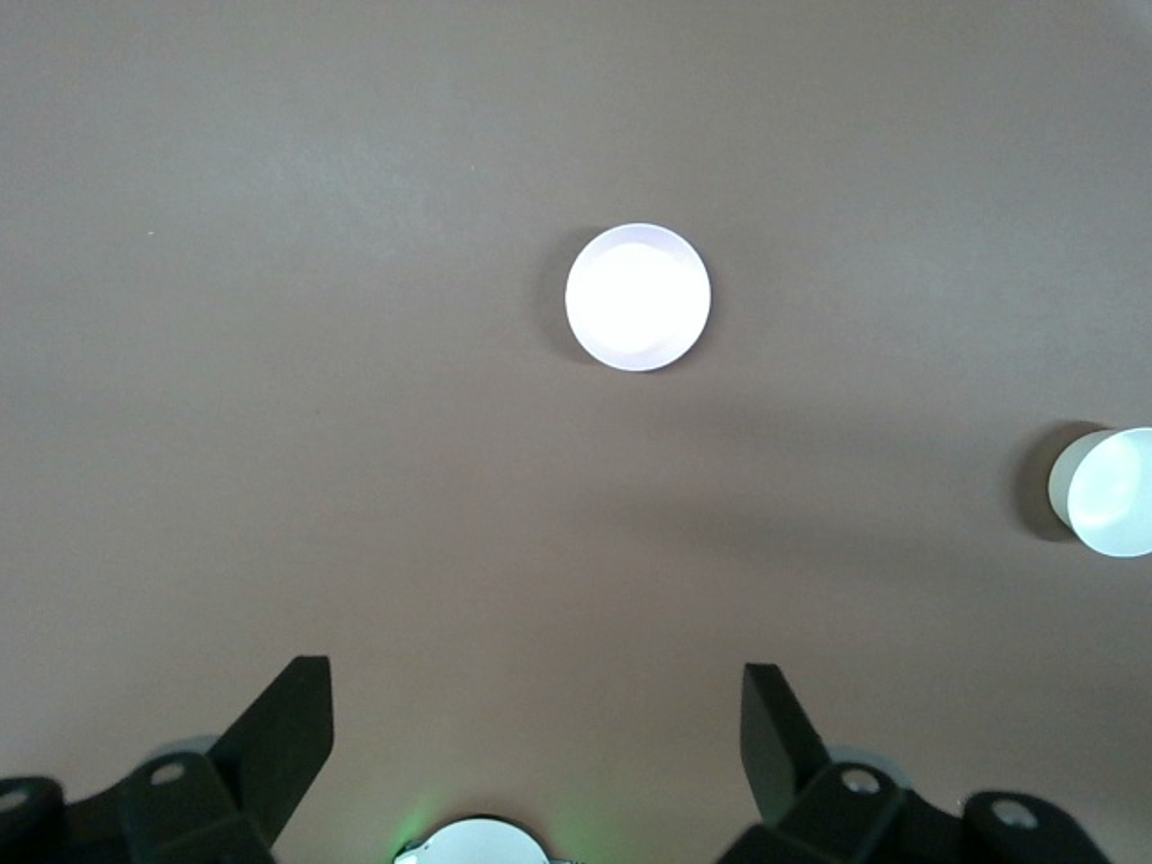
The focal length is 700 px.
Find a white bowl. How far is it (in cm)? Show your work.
Location: (1107, 490)
Opposite edges: (1098, 431), (1098, 553)
Size in the image = 553 − 431 = 122 px
True size ≈ 11.3 cm
Depth = focal length × true size / size in the image = 700 × 11.3 / 122 = 64.8 cm
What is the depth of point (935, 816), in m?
0.10
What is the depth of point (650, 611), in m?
0.67
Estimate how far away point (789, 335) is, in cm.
62.2
